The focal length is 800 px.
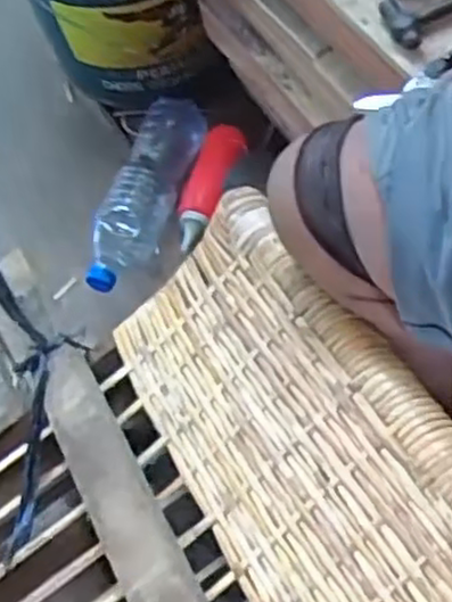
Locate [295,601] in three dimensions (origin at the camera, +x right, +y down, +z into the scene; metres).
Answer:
(0.047, 0.201, 0.539)

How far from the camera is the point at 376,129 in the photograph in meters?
0.52

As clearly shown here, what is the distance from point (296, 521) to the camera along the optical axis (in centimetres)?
55.8

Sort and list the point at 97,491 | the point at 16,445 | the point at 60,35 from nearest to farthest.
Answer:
the point at 97,491 → the point at 16,445 → the point at 60,35

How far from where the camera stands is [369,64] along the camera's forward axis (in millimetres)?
700

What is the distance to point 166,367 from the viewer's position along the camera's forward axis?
684 mm

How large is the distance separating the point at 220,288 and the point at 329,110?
0.713 feet

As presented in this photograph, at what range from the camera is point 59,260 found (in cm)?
101.0

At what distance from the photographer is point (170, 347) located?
69.1 cm

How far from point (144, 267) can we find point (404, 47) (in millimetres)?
420

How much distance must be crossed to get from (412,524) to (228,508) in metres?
0.15

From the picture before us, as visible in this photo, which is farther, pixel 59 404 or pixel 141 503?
pixel 59 404

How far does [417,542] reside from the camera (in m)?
0.50

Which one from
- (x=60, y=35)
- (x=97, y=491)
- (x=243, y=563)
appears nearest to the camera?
(x=243, y=563)

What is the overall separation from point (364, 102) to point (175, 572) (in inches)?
14.89

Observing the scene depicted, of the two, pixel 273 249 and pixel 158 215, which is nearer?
pixel 273 249

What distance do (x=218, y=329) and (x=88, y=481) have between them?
0.16m

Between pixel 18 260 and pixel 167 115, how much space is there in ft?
1.05

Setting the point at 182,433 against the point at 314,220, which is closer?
the point at 314,220

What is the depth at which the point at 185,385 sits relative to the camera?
0.66 meters

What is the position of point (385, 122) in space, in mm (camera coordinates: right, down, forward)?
(106, -118, 520)

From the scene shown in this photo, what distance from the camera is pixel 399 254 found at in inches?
20.15

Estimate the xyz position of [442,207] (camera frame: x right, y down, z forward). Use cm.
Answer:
(13.4, -5.8, 48.4)
